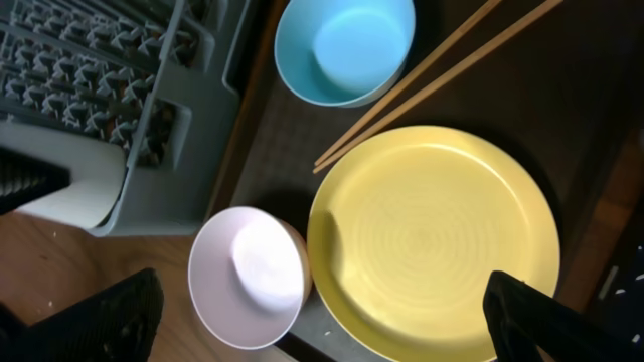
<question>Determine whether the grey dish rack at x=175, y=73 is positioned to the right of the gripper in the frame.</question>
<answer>No.</answer>
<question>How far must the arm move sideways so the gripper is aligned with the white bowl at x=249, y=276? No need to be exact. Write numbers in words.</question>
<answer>Seven centimetres left.</answer>
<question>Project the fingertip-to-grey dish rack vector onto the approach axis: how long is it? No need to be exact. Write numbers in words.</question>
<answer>Twenty-two centimetres.</answer>
